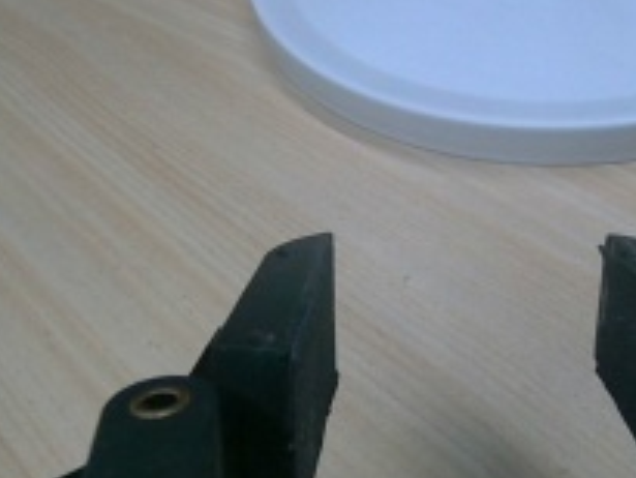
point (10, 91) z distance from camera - 23.6 cm
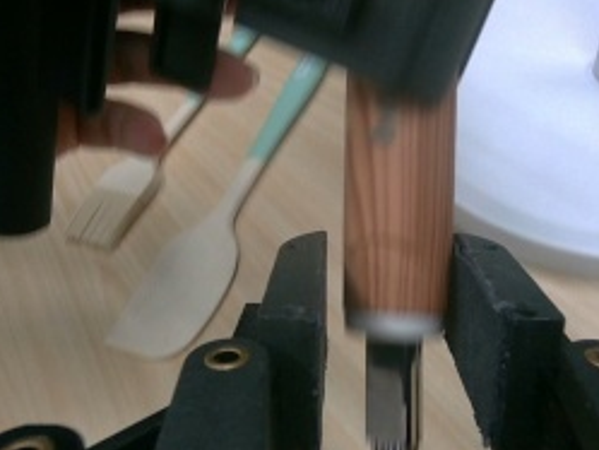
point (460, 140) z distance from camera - 22.4 cm
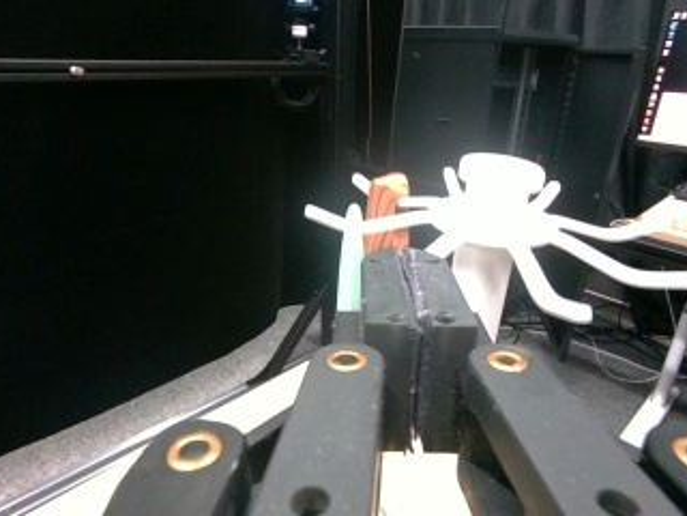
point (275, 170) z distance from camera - 146.0 cm
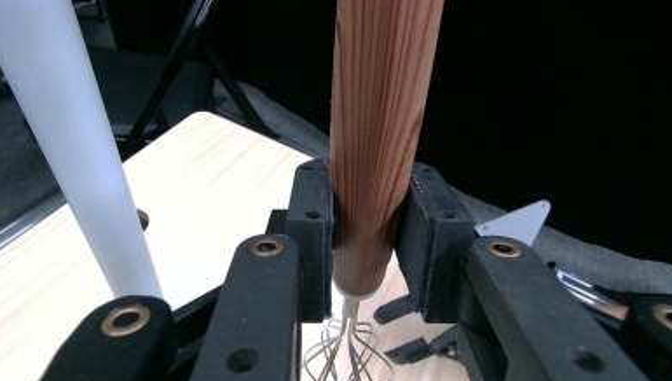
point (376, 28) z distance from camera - 6.9 cm
